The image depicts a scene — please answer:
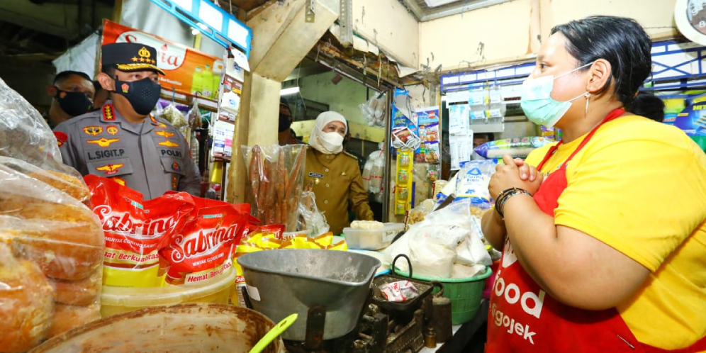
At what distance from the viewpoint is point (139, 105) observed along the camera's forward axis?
1.84 metres

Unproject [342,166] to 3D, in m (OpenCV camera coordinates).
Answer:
(-0.12, -0.10, 3.46)

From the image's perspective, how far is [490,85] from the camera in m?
3.63

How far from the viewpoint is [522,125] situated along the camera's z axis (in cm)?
395

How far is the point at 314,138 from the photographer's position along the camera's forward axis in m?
3.44

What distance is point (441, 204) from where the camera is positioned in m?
2.40

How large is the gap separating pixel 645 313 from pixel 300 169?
5.52 ft

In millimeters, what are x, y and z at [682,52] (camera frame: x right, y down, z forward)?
(2882, -1083, 2889)

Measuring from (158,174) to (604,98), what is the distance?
217 cm

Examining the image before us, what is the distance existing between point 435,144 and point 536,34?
1.52 meters

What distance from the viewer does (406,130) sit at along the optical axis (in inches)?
156

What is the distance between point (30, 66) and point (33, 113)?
5.68 metres

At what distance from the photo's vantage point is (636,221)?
70cm

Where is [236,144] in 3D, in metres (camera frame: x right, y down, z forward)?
(-0.80, -0.22, 2.26)

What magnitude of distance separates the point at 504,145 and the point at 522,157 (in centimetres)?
21

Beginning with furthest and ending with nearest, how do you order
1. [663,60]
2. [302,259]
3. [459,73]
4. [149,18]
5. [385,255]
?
[459,73] → [663,60] → [149,18] → [385,255] → [302,259]

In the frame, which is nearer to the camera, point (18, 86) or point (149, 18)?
point (149, 18)

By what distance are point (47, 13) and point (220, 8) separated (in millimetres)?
3525

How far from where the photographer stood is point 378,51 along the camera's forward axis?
3289mm

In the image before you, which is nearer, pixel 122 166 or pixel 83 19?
pixel 122 166

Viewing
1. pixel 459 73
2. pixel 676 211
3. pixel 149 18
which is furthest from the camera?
pixel 459 73

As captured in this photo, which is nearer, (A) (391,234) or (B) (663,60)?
(A) (391,234)

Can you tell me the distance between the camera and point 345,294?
0.72 m
